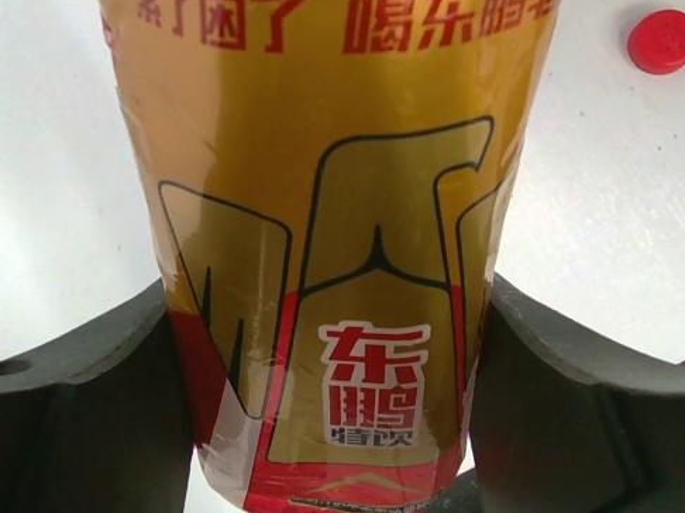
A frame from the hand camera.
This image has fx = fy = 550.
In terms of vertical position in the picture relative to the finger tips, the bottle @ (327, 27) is further up.
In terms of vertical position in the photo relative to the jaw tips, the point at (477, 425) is further down.
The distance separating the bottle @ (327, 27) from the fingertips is 9.7 cm.
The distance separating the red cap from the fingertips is 23.4 cm.
